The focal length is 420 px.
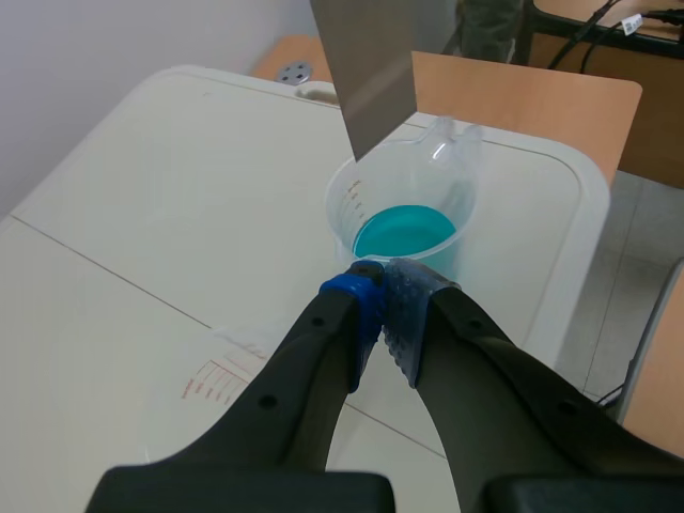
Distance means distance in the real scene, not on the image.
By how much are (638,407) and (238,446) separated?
53.7 cm

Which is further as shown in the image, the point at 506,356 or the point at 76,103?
the point at 76,103

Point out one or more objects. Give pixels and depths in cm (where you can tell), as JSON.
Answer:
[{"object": "blue beaker", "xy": [405, 230]}, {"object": "plate", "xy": [369, 68], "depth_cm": 19.0}]

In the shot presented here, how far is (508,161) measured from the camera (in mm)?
357

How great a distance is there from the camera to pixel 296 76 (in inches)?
31.68

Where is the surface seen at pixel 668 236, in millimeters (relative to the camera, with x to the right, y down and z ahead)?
(778, -69, 1002)

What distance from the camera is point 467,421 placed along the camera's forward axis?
0.283ft

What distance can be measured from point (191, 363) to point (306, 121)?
0.871ft

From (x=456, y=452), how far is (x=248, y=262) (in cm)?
29.4

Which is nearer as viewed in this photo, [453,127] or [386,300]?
[386,300]

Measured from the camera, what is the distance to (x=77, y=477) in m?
0.295

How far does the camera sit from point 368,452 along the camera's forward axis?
0.264m

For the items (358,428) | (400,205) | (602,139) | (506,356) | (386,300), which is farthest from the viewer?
(602,139)

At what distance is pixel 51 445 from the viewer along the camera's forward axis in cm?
31.2

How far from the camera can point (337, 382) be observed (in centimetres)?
9.5

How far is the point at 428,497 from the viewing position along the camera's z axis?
0.245m

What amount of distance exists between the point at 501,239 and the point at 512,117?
1.636ft

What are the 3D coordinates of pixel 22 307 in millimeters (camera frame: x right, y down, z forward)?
(-301, 39, 388)
